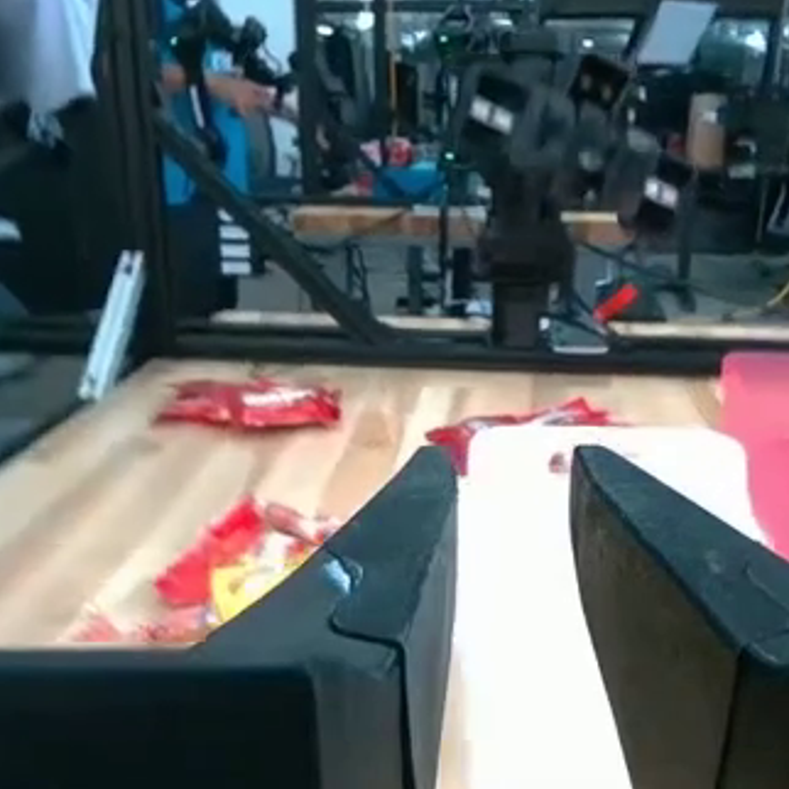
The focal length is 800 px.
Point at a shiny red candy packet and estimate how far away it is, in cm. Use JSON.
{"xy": [256, 405], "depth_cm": 63.4}
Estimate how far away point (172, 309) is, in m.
0.781
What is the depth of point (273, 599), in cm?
6.5
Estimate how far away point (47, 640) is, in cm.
37.7
